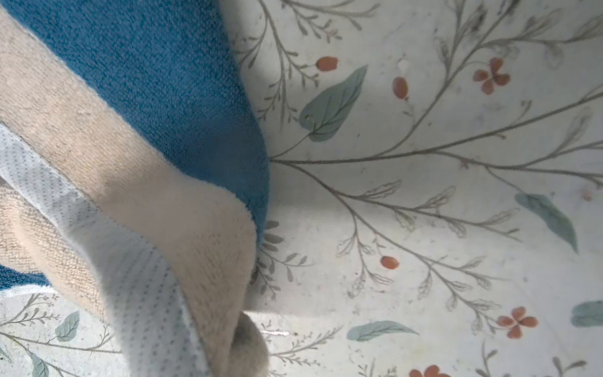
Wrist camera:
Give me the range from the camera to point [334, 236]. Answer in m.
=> 0.167 m
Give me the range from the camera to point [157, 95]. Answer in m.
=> 0.128 m
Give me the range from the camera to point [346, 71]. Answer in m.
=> 0.155 m
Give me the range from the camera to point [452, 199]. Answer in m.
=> 0.169 m
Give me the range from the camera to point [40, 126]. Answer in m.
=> 0.118 m
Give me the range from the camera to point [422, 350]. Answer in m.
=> 0.181 m
